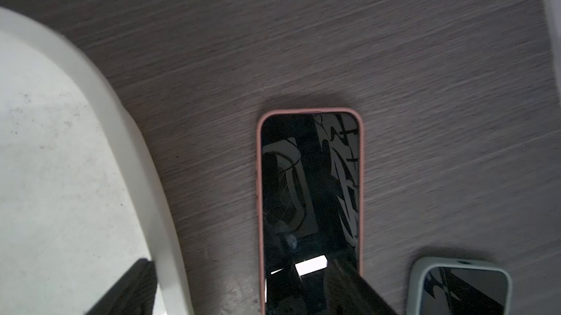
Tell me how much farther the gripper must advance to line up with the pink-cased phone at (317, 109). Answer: 93 mm.
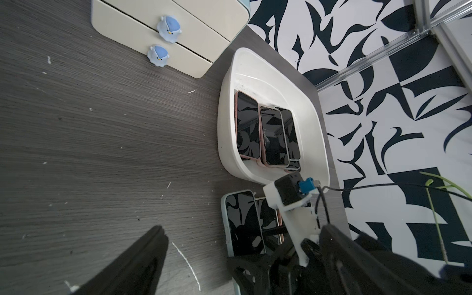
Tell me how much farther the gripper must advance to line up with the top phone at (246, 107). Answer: 324 mm.
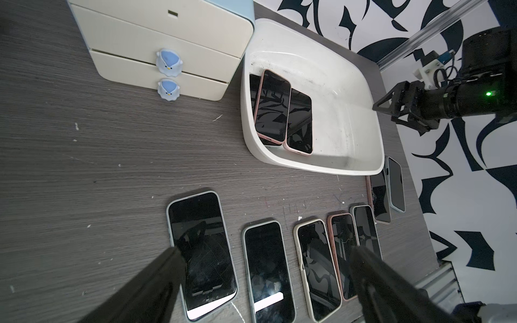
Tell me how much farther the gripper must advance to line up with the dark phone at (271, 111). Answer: 304 mm.
